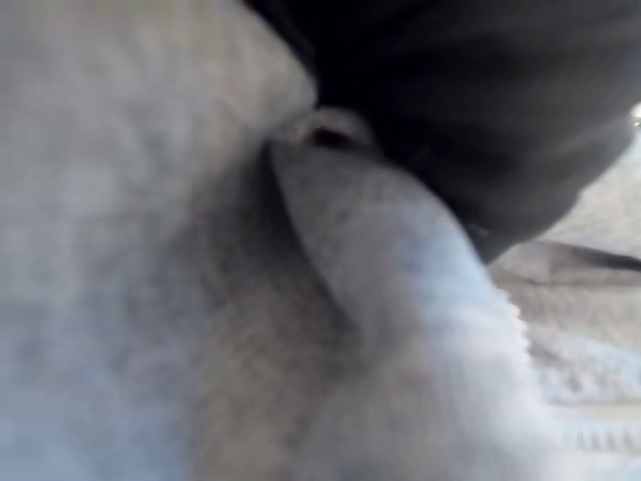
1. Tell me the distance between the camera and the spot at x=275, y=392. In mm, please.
It's about 67 millimetres away.
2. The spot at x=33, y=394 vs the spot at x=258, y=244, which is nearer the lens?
The spot at x=33, y=394, by the look of it.
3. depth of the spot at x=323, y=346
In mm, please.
69 millimetres, roughly.
